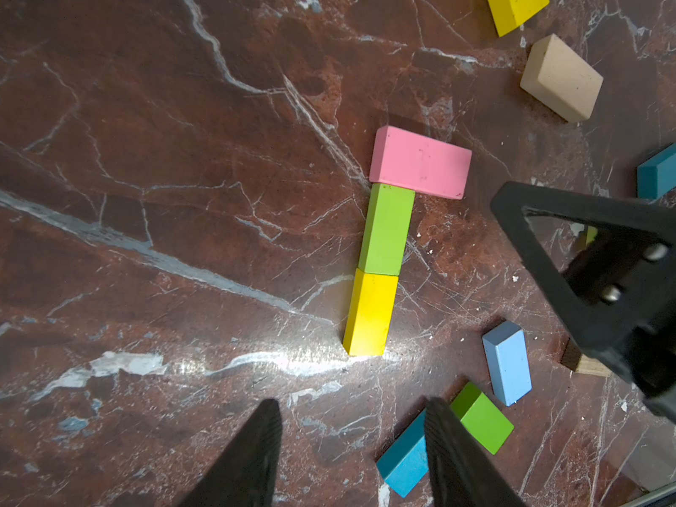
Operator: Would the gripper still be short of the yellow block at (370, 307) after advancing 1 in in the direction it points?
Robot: yes
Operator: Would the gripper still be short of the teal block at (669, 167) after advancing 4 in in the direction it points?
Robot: yes
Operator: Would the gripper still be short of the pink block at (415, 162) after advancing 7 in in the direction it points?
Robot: no
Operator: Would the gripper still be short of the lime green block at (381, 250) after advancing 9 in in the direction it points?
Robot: no
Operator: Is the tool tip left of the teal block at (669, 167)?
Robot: yes
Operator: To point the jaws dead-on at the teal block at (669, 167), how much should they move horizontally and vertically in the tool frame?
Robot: right: 11.2 in and up: 1.4 in
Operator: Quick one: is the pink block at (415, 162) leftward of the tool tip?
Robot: no
